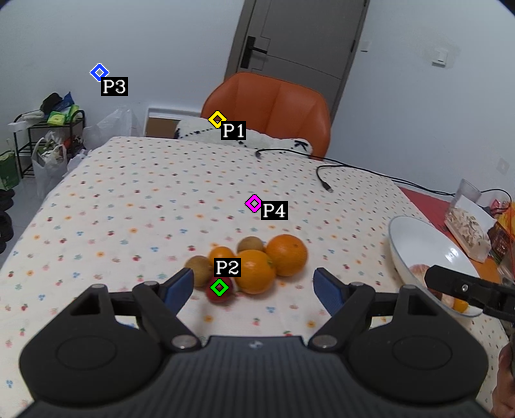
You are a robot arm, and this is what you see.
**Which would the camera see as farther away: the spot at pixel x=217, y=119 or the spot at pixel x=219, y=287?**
In this photo, of the spot at pixel x=217, y=119 and the spot at pixel x=219, y=287, the more distant one is the spot at pixel x=217, y=119.

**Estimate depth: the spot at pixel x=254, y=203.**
In this image, the depth of the spot at pixel x=254, y=203 is roughly 325 mm.

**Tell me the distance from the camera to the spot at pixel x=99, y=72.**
From the lens, the spot at pixel x=99, y=72 is about 1166 mm away.

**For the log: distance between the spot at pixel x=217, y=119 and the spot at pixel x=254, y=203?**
The distance of the spot at pixel x=217, y=119 from the spot at pixel x=254, y=203 is about 592 mm.

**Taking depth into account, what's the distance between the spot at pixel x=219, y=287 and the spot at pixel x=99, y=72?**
The distance from the spot at pixel x=219, y=287 to the spot at pixel x=99, y=72 is 1769 mm.

